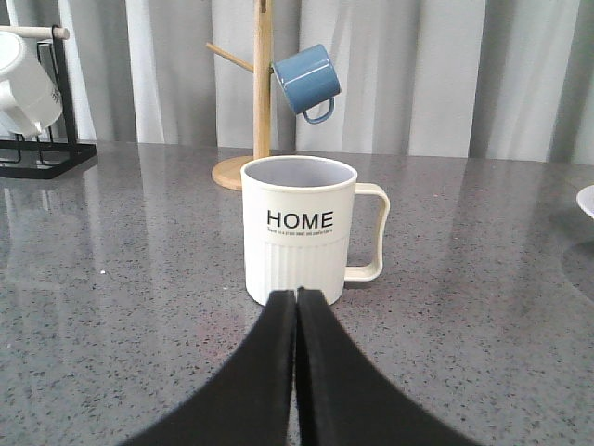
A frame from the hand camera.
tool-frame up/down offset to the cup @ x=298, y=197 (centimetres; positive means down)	2.0
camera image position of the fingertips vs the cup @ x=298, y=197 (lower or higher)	lower
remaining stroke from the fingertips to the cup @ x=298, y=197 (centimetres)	17.3
